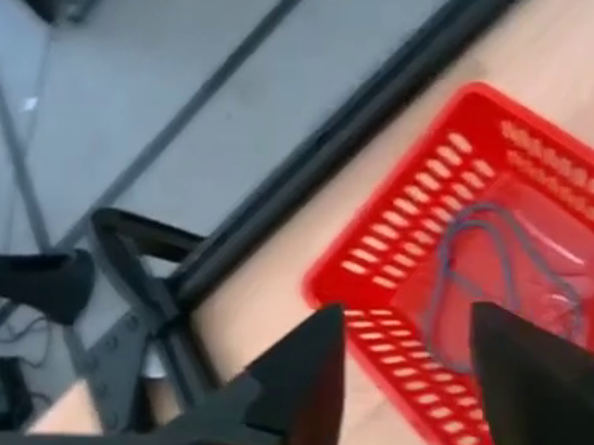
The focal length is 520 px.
The spot at pixel (315, 190) appears at a camera distance of 29.2 cm.
Looking through the camera, the spot at pixel (374, 393) is about 24.8 cm away.
The distance of the spot at pixel (139, 429) from the spot at pixel (315, 190) is about 17.1 cm.
Seen from the camera, the spot at pixel (5, 160) lies further off than the spot at pixel (139, 429) by about 203.3 cm.
Comparing how far the spot at pixel (186, 88) and the spot at pixel (390, 77) are from the camera, the nearer is the spot at pixel (390, 77).
In camera coordinates, the spot at pixel (321, 345) has a depth of 8.3 cm.
The segment joining the spot at pixel (186, 88) and the spot at pixel (390, 77) has a length of 158.8 cm.
